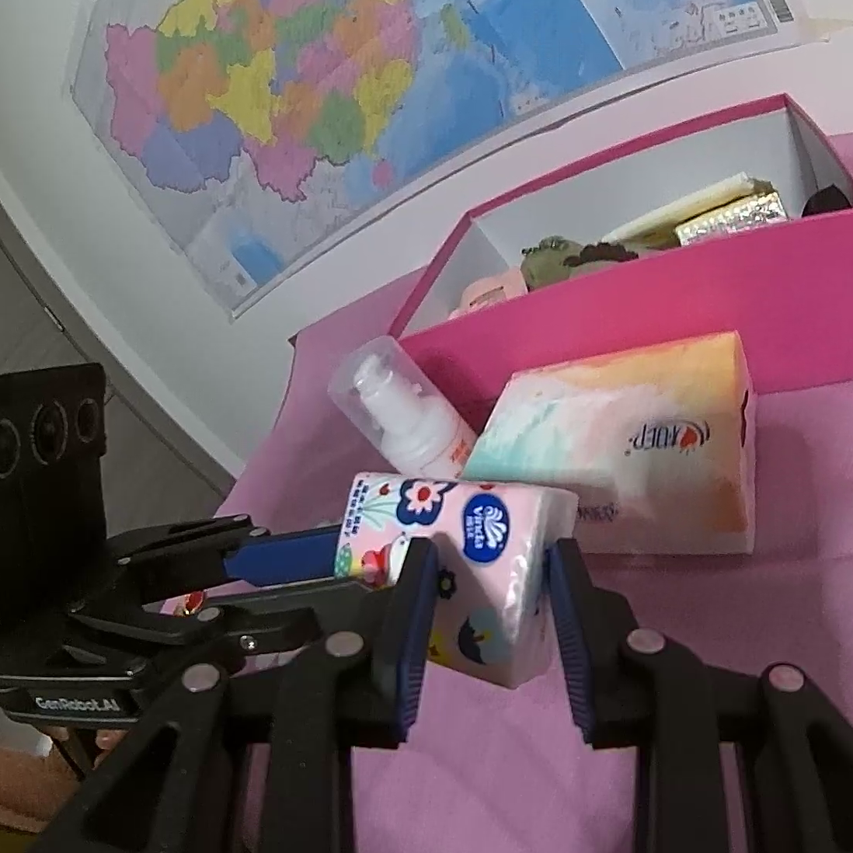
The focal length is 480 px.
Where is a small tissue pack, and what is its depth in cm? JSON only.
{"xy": [492, 533], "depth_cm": 12.1}
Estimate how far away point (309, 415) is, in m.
0.564
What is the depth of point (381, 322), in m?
0.561
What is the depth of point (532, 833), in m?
0.135
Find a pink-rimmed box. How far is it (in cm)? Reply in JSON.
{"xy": [803, 287], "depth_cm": 16.2}
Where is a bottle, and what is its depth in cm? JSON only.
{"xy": [381, 389], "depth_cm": 22.7}
